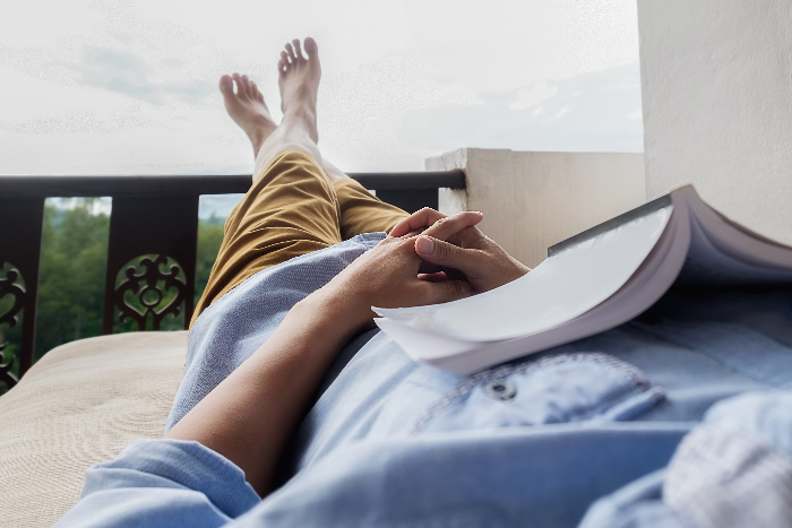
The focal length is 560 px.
**Estimate the distance between the camera and the shirt pocket at (543, 395).**
238 mm.

**Taking depth into account, what's the distance between the mustard yellow pants at (292, 221) and the shirt pocket at (543, 395)?**
527 mm.

**How far do you reckon the spot at (420, 295) is from the spot at (752, 206)?**
526 mm.

**What depth does the camera see the mustard yellow pants at (292, 221) at?**
714 mm.

**Based on this photo, what's the distance between the spot at (659, 278) and the spot at (1, 339)?**
1048 mm.

**distance camera the spot at (659, 278)**
279 mm.

